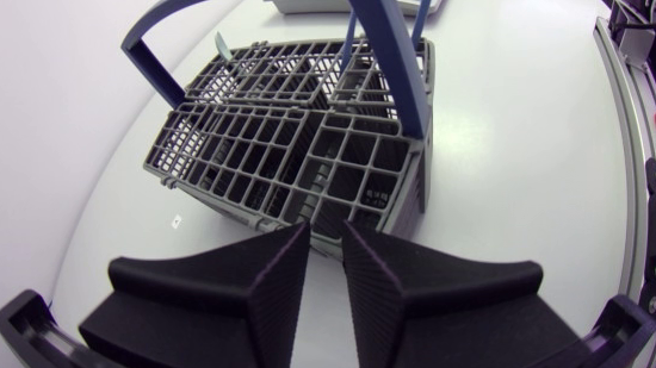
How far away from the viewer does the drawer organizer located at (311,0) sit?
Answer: 41.2 cm, roughly.
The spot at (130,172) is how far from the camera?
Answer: Roughly 42.6 cm from the viewpoint.
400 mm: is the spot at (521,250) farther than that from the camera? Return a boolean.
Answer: false
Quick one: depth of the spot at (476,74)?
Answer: Estimated at 27.1 cm.
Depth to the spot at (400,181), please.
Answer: It's 12.1 cm away.
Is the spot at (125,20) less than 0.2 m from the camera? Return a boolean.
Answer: false
